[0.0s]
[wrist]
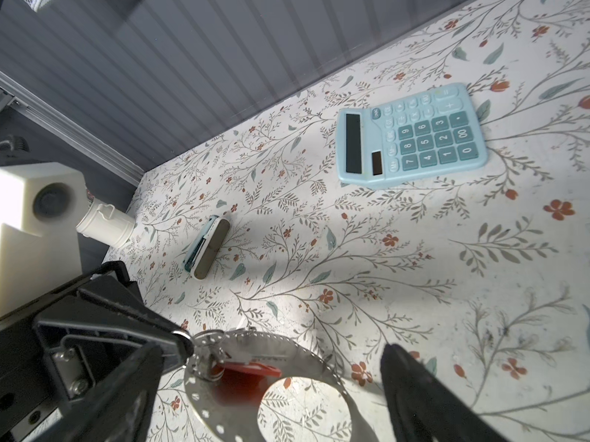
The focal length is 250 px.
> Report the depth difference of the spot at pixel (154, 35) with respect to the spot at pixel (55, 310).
The spot at pixel (154, 35) is 342 mm farther back.
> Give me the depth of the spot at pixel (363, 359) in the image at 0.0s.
242 mm.
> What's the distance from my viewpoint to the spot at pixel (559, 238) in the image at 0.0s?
Maybe 215 mm.
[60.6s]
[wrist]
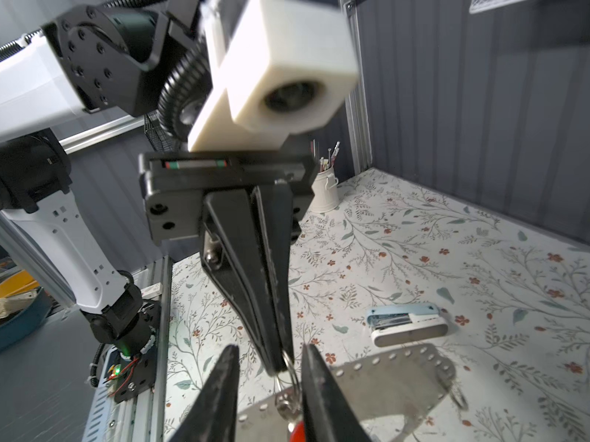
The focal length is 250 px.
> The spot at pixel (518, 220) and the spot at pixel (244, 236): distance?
My estimate is 614 mm.
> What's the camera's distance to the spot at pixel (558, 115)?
It's 430 mm away.
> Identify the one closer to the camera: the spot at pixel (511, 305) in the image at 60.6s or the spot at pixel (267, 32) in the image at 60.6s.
The closer one is the spot at pixel (267, 32) in the image at 60.6s.
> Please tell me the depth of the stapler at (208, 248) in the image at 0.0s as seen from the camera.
About 399 mm.
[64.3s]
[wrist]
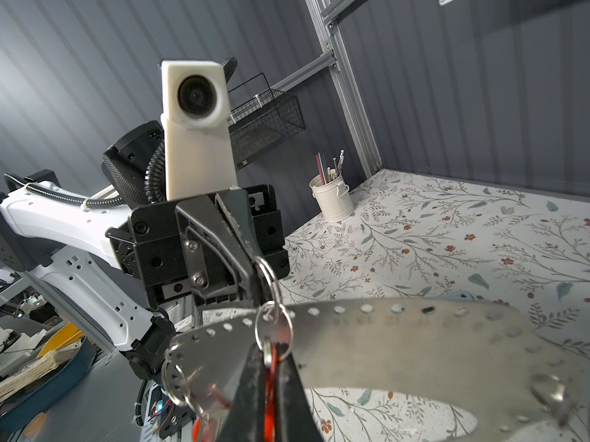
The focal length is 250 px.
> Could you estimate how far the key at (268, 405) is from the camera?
I'd say 68 mm.
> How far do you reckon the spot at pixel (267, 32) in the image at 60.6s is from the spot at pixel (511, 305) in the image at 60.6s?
Best guess: 492 mm.
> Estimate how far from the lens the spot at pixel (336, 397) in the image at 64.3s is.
The camera is 366 mm from the spot at pixel (336, 397) in the image at 64.3s.
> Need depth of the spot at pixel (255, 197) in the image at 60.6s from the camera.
I'd say 124 mm.
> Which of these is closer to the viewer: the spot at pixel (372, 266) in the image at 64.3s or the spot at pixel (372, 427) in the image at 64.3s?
The spot at pixel (372, 427) in the image at 64.3s is the nearer one.
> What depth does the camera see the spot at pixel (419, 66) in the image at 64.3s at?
About 590 mm from the camera.
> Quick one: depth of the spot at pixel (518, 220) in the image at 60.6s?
Around 527 mm.
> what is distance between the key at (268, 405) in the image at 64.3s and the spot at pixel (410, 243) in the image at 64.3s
529 mm
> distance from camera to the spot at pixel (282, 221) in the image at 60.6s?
Somewhere near 126 mm.
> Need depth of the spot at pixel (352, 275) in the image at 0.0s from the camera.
Its depth is about 283 mm.
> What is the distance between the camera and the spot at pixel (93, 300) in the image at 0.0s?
The depth is 141 mm.
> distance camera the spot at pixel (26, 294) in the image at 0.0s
The spot at pixel (26, 294) in the image at 0.0s sits about 132 mm away.
